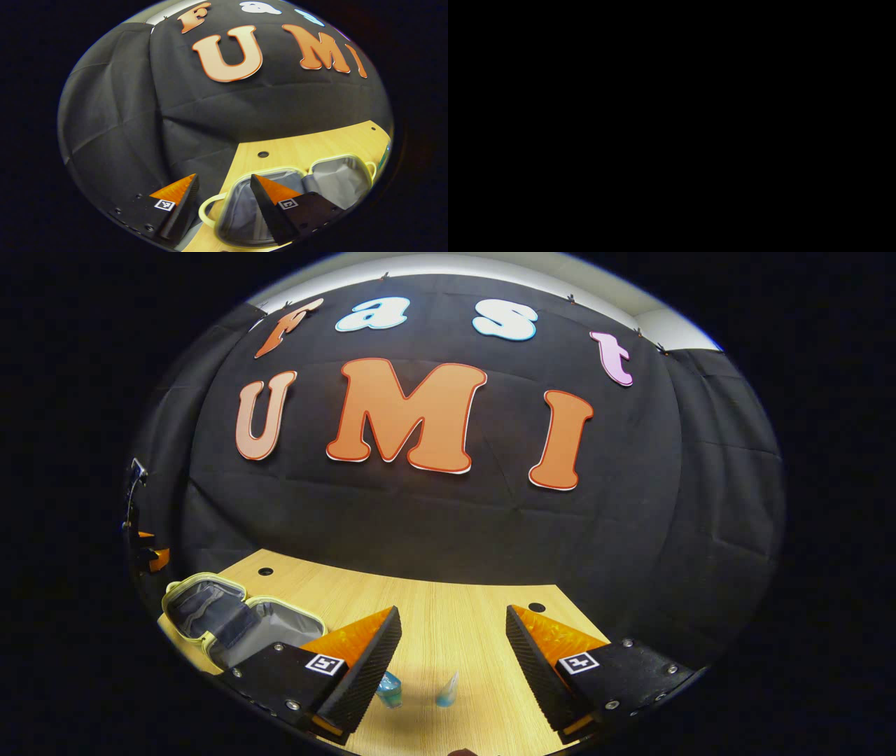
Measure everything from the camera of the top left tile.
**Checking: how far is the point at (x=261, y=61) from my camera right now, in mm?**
387 millimeters.

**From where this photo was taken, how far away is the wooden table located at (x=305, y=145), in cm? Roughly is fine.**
46 centimeters.

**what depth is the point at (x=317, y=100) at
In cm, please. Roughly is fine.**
40 centimeters.

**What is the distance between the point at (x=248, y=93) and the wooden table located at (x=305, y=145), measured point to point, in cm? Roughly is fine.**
42 centimeters.

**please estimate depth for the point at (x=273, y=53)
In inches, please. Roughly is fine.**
14 inches.

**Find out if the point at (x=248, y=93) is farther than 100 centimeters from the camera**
No.

